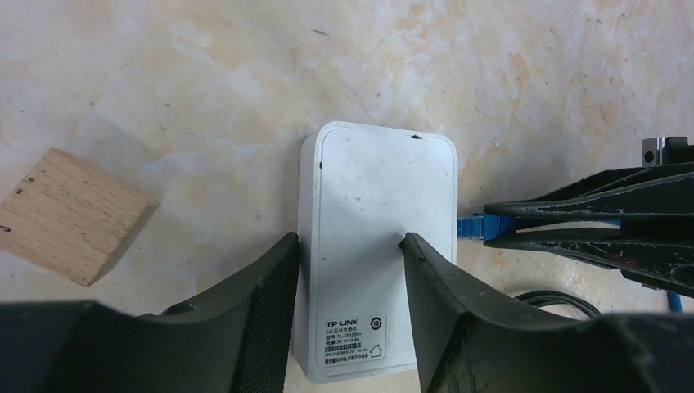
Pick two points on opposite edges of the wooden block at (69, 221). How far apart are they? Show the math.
Physical size ≈ 3.1 cm
Edge pixels: (45, 268), (98, 167)
Size in pixels = sqrt((98 - 45)^2 + (268 - 167)^2) = 114 px
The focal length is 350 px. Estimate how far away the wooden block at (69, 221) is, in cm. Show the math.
Distance = focal length * physical size / size in pixels = 350 * 3.1 / 114 = 9.5 cm
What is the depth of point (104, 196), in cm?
10.3
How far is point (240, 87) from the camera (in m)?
0.148
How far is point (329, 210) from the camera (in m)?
0.138
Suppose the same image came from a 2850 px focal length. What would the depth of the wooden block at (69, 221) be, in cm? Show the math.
Distance = focal length * physical size / size in pixels = 2850 * 3.1 / 114 = 77.5 cm
